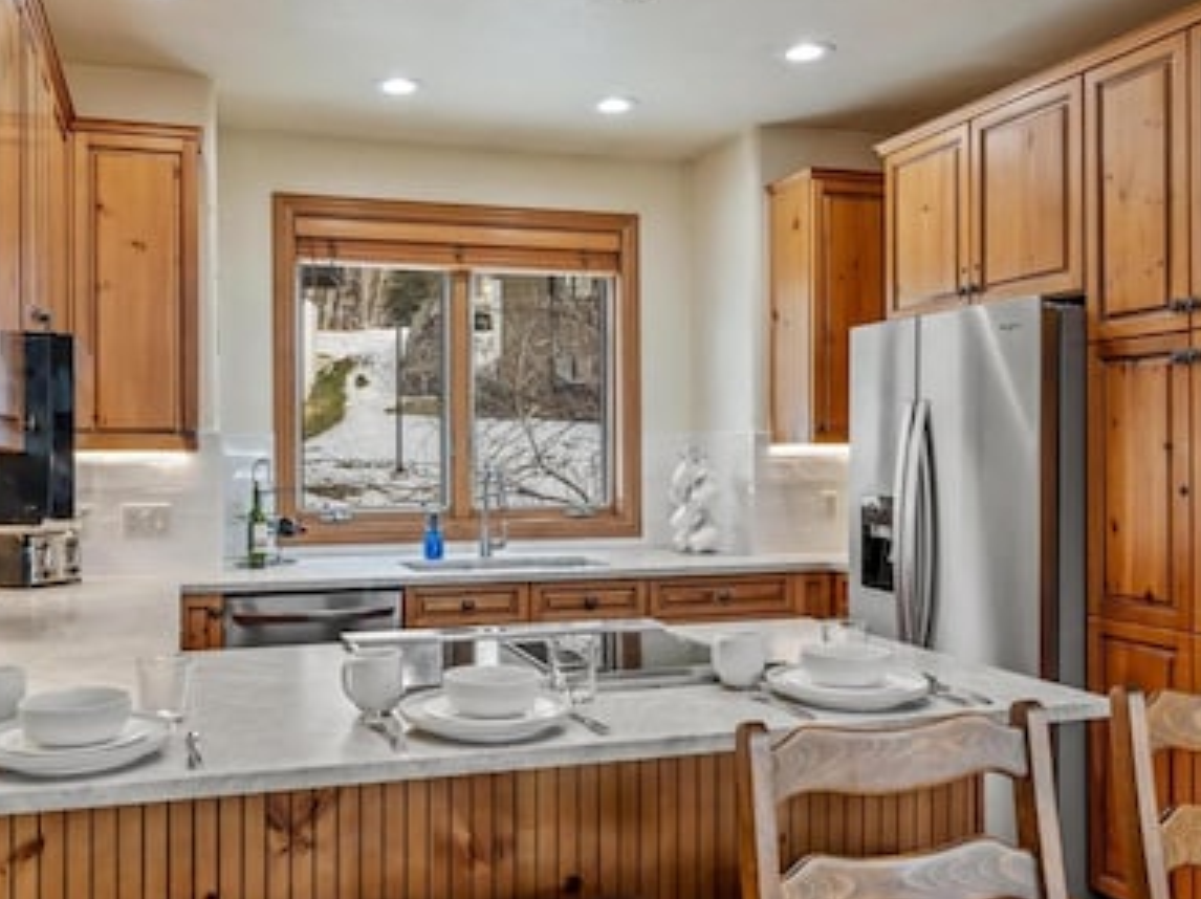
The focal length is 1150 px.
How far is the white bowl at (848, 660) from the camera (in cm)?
198.6
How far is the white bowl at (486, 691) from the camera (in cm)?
175.3
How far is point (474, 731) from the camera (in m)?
1.719
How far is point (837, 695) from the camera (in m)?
1.947
